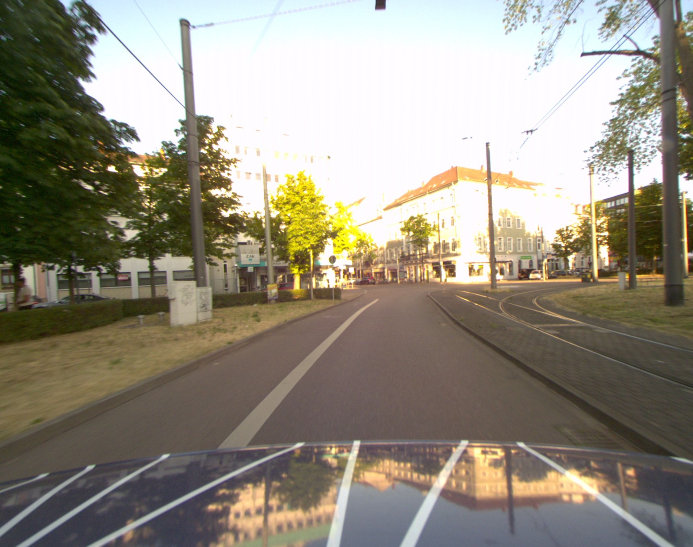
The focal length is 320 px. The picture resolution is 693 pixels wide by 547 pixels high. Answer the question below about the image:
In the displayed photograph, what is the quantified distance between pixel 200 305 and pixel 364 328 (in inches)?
221

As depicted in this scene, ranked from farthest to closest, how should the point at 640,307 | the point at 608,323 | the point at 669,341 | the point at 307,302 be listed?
the point at 307,302 > the point at 640,307 > the point at 608,323 > the point at 669,341

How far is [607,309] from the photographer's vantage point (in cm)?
1011

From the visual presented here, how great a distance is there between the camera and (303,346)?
311 inches

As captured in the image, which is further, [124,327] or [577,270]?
[577,270]

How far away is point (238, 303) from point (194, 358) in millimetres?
12151

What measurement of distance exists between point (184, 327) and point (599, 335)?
11.5m

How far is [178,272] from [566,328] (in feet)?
119

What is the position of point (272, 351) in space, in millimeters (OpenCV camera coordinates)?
(-1723, 1845, 7477)

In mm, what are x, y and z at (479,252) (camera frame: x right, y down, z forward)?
(23164, -3589, 54578)

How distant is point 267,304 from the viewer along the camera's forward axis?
19.4 m

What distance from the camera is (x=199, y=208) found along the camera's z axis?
39.6 feet

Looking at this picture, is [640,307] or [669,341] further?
[640,307]

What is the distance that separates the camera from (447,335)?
885 cm

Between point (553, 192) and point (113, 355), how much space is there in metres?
77.1

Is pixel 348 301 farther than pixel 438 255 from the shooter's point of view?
No

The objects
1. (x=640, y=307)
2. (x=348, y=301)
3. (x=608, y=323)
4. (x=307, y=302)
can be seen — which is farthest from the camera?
(x=348, y=301)

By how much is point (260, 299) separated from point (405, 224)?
133 feet

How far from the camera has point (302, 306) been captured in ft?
57.1

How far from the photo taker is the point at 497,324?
9.64 metres

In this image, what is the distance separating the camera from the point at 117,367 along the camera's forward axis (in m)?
6.04

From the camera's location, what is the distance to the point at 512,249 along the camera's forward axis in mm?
58518

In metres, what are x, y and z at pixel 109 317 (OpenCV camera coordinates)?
(-8.41, 1.57, 11.63)
